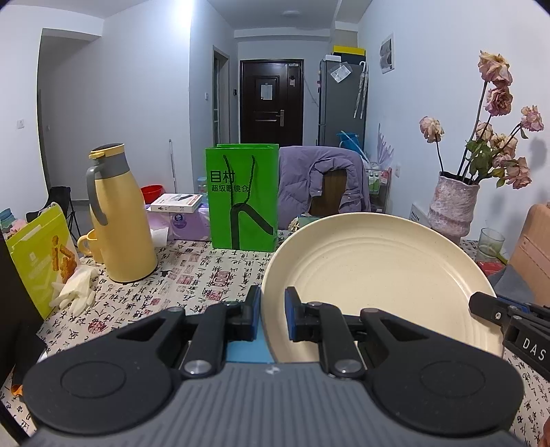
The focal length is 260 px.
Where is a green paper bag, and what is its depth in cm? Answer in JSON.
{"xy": [242, 197], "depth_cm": 65.0}
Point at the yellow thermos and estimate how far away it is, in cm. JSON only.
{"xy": [118, 213], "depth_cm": 48.8}
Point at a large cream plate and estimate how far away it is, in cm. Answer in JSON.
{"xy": [374, 279], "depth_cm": 20.4}
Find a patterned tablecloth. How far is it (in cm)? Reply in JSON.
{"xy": [193, 275], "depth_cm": 59.7}
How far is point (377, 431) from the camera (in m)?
0.036
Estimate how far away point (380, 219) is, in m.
0.229
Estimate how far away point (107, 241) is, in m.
0.498
